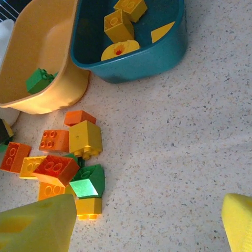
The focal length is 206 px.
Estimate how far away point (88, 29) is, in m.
0.32
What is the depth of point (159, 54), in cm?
23.9
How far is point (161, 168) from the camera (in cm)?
24.2
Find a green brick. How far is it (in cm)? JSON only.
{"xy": [41, 79], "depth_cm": 35.3}
